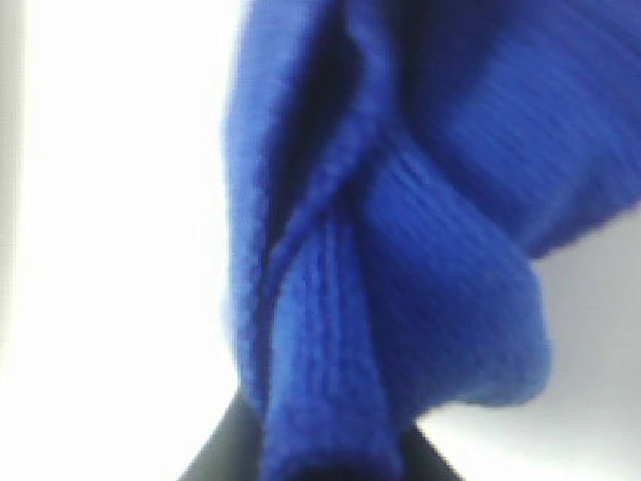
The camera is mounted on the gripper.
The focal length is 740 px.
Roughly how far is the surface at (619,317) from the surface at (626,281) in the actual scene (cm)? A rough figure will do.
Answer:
1 cm
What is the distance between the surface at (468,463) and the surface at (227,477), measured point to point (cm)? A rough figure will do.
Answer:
17 cm
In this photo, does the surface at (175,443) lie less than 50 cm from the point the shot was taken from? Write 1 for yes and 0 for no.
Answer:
1
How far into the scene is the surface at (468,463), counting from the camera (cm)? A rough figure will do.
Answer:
24 cm
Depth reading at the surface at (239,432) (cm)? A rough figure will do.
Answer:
9 cm
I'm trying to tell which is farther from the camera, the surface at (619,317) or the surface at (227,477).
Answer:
the surface at (619,317)
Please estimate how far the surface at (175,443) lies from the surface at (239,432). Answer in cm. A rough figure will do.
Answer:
26 cm
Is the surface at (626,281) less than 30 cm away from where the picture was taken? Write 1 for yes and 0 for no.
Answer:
1
